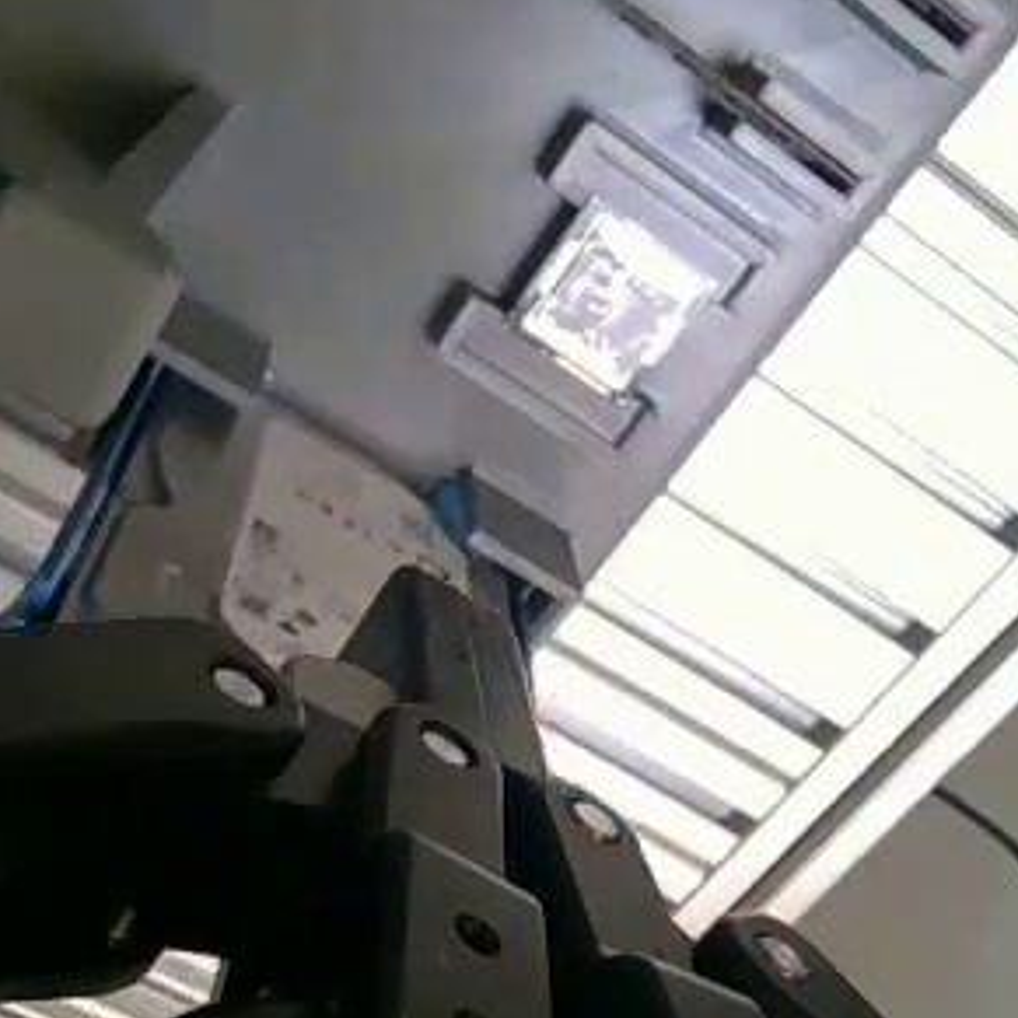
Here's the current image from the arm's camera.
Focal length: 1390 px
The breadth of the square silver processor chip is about 36 mm.
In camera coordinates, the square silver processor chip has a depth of 327 mm.
